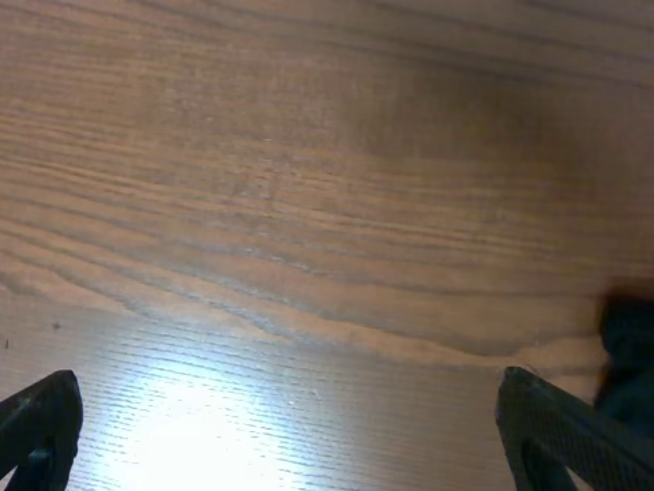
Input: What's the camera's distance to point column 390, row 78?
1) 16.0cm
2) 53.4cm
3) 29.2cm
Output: 3) 29.2cm
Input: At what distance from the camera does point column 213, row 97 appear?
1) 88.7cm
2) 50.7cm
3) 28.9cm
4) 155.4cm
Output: 3) 28.9cm
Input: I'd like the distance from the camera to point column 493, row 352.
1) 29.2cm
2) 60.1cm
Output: 1) 29.2cm
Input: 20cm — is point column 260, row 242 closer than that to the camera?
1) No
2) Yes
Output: 1) No
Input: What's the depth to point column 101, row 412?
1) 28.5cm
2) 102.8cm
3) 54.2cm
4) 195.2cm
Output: 1) 28.5cm
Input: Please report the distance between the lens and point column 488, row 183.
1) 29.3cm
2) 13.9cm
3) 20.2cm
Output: 1) 29.3cm
